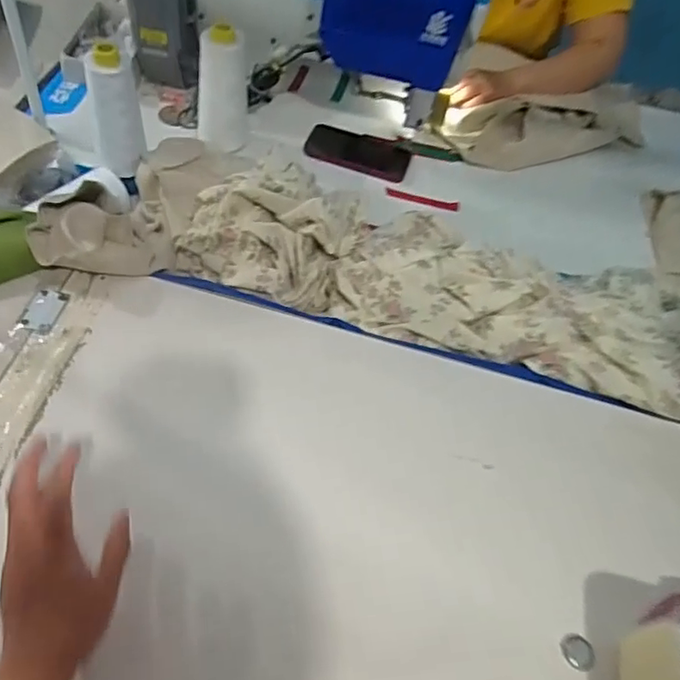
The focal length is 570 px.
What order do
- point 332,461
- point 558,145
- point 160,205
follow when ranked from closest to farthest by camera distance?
point 332,461, point 160,205, point 558,145

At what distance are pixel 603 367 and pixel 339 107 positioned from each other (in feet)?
2.10

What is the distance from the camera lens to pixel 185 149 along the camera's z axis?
80.4cm

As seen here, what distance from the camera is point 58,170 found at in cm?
80.2

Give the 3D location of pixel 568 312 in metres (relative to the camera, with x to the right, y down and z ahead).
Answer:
(0.275, -0.032, 0.728)

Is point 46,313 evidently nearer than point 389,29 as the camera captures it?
Yes

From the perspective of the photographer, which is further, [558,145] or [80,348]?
[558,145]

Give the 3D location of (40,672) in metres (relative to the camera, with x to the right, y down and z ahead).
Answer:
(-0.195, 0.216, 0.342)

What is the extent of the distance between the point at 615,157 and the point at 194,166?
752 mm

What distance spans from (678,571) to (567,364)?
0.23 meters

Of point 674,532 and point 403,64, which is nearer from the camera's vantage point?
point 674,532

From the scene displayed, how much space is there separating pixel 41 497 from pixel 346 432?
30.3cm

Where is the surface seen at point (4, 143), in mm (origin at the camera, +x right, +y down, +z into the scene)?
(-479, -280, 777)

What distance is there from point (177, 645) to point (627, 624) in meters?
0.39

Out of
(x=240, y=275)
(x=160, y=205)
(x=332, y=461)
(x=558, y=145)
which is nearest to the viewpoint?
(x=332, y=461)

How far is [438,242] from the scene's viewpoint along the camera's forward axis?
0.83 meters

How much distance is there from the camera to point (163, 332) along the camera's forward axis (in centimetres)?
62.2

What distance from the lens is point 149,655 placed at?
1.415ft

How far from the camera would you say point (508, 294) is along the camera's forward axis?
71.5cm

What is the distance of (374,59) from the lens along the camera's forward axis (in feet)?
2.70

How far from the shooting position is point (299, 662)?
0.45 m

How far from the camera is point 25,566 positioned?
364mm

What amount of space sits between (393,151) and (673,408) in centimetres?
59.0
